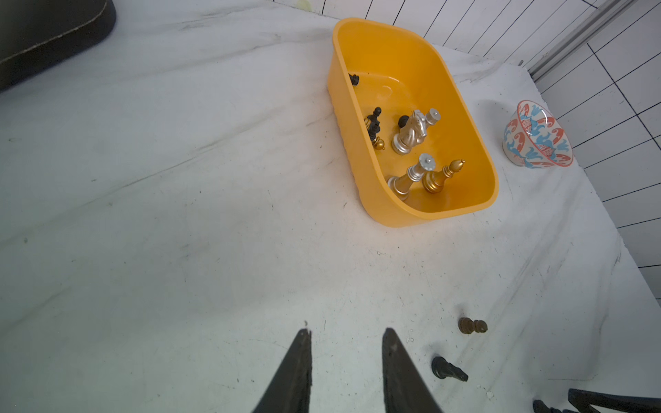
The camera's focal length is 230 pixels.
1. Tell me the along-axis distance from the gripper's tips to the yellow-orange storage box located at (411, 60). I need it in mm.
327
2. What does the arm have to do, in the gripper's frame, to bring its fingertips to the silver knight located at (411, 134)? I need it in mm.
86 to the right; 34 up; 230 forward
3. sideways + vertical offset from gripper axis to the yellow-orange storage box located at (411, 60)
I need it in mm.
101 to the right; 113 up
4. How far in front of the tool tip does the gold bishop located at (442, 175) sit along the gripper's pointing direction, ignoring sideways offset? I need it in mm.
208
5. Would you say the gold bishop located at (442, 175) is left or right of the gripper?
right
